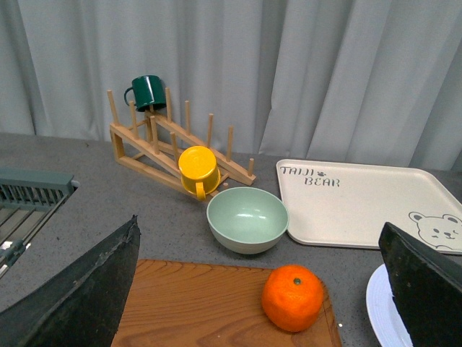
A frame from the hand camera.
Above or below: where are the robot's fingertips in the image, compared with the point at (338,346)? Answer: Above.
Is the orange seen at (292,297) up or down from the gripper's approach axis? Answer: down
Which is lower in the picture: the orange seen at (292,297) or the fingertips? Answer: The orange seen at (292,297).
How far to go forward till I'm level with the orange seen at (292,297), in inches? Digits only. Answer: 5.4
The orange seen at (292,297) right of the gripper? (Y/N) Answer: Y.
